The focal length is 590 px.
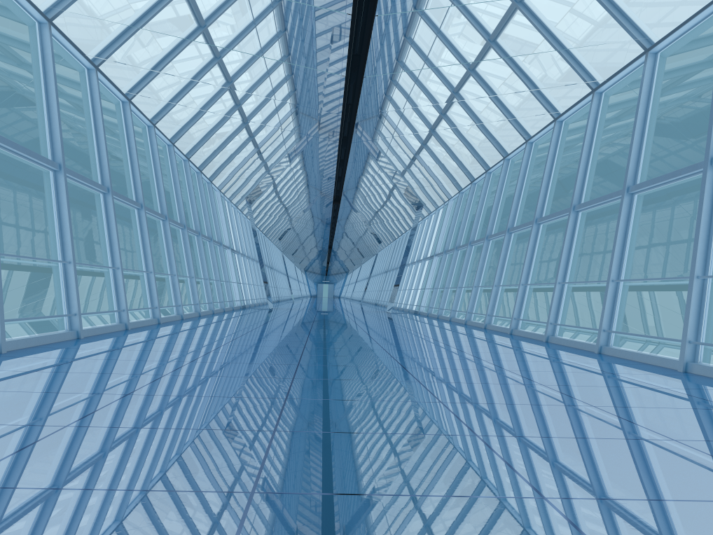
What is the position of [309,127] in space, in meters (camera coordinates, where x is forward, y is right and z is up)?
(11.30, -0.92, 2.63)

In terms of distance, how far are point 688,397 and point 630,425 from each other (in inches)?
58.6

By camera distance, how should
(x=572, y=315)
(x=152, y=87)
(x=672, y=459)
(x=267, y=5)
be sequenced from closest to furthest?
(x=672, y=459), (x=267, y=5), (x=152, y=87), (x=572, y=315)

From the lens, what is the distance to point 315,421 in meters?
3.58

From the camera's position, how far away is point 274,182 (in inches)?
748

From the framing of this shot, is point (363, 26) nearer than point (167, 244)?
Yes

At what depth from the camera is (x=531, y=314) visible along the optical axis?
91.5 ft

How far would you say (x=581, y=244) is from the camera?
3061cm

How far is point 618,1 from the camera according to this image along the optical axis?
668cm

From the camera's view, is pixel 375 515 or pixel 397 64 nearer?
pixel 375 515

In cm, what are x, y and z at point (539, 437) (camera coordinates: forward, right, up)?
(337, 92, -81)

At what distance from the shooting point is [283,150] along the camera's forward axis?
1389 centimetres

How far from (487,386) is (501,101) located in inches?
269

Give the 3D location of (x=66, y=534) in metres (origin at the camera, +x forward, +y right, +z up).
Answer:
(1.93, -0.80, -0.70)

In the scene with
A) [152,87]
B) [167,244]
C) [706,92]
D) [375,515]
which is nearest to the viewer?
[375,515]

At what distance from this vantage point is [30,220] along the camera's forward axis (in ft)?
99.0

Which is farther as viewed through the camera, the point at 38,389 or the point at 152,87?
the point at 152,87

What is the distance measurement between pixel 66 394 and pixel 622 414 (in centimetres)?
345

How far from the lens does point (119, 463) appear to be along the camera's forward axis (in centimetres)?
264

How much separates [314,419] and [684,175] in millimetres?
6023

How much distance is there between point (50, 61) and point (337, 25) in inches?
191

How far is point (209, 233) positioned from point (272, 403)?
1700 cm

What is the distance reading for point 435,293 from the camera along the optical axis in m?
22.7
